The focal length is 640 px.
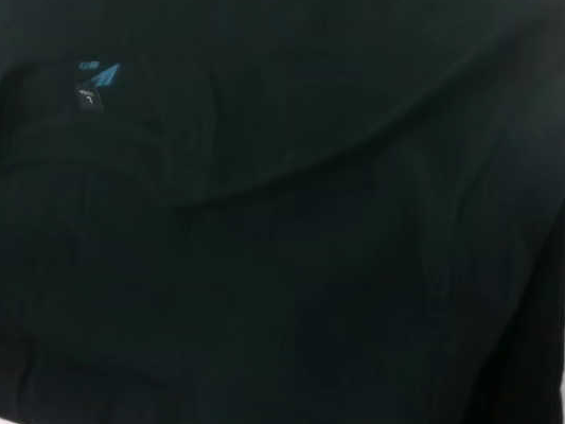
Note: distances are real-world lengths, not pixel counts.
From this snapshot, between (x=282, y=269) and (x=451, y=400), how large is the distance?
86 millimetres

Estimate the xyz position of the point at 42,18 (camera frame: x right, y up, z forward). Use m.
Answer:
(-0.159, 0.129, 0.434)

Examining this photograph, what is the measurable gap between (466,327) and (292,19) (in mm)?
175

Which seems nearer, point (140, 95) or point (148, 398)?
point (148, 398)

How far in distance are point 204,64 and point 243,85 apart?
32mm

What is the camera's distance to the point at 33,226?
1.190 ft

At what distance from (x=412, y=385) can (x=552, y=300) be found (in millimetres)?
55

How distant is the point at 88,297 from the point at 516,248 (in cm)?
20.4

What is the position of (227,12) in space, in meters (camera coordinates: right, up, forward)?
(-0.029, 0.106, 0.342)

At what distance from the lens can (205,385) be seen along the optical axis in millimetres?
267

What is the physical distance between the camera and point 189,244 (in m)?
0.300

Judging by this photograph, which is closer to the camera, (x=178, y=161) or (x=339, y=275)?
(x=339, y=275)

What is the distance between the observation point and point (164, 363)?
0.927 ft

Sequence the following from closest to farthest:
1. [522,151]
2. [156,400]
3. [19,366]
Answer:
[522,151]
[156,400]
[19,366]

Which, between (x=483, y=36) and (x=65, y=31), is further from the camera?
(x=65, y=31)

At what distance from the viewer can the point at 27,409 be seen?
1.039 feet

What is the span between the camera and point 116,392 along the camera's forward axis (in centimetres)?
29.2

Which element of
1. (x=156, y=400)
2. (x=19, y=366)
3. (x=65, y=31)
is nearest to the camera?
(x=156, y=400)

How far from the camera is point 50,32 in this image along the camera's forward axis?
42.4 cm

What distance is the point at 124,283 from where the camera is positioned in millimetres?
312

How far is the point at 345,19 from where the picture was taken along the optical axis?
0.301 meters

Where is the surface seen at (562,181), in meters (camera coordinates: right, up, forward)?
(0.099, 0.011, 0.226)

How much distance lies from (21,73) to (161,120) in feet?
0.468
